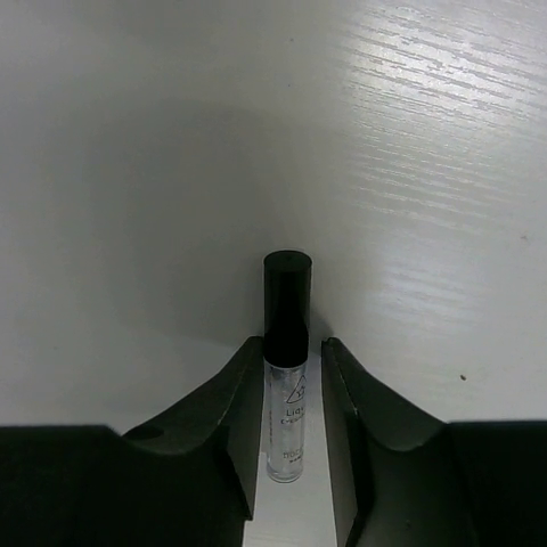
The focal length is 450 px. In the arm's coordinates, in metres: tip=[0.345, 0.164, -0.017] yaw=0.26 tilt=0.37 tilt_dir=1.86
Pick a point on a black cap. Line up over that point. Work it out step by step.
Black cap: at (287, 308)
Spot straight below the gripper: (291, 344)
Gap right in the image ≈ -0.001 m
Gap up in the image ≈ 0.020 m
Image right, in the arm's axes = (cos(yaw), sin(yaw)) = (cos(0.26), sin(0.26)) = (0.966, 0.257)
Image up, in the arm's axes = (-sin(yaw), cos(yaw)) = (-0.257, 0.966)
Move = gap right × image right + gap up × image up = -0.001 × (0.966, 0.257) + 0.020 × (-0.257, 0.966) = (-0.006, 0.019) m
New position = tip + move = (0.345, 0.164) + (-0.006, 0.019) = (0.339, 0.183) m
Length of the move = √((-0.006)² + 0.019²) = 0.01992 m
Lined up before the move (within 0.02 m)? 0.01992 < 0.02, so yes
